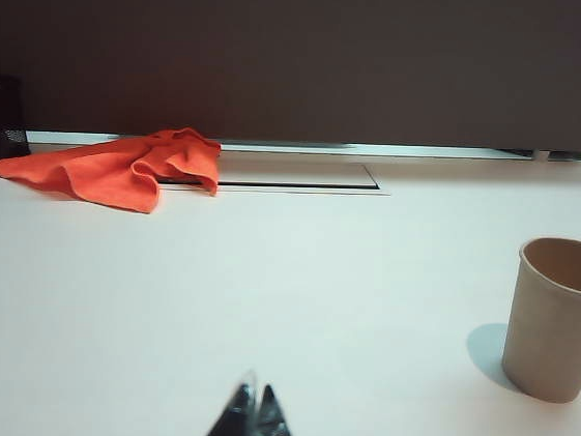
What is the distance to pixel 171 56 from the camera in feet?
2.083

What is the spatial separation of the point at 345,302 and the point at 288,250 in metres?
0.096

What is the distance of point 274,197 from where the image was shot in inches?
22.90

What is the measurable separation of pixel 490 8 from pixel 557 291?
0.511 meters

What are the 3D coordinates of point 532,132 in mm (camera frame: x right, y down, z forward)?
(385, -137, 743)

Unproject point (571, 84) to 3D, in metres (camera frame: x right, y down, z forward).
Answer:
(0.428, -0.204, 0.712)

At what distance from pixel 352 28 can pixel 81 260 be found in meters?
0.455

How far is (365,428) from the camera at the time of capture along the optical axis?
0.287m

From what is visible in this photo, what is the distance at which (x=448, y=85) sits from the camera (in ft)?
2.270

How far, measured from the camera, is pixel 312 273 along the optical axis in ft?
1.425

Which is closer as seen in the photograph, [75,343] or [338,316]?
[75,343]

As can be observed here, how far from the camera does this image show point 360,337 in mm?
361

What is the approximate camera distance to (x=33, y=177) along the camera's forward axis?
55.8cm

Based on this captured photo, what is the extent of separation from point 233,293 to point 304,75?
0.381 meters

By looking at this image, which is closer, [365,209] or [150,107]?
[365,209]

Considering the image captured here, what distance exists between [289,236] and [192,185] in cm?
16.8

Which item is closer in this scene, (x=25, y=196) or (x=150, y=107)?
(x=25, y=196)

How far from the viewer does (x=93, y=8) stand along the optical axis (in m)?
0.598

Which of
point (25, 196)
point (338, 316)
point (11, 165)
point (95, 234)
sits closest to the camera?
point (338, 316)

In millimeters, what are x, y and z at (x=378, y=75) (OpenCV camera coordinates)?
(127, -206, 674)

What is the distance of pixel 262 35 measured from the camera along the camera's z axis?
0.633 m

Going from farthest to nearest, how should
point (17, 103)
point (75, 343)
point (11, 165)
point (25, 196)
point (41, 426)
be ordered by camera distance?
1. point (17, 103)
2. point (11, 165)
3. point (25, 196)
4. point (75, 343)
5. point (41, 426)

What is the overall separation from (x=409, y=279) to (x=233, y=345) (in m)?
0.183
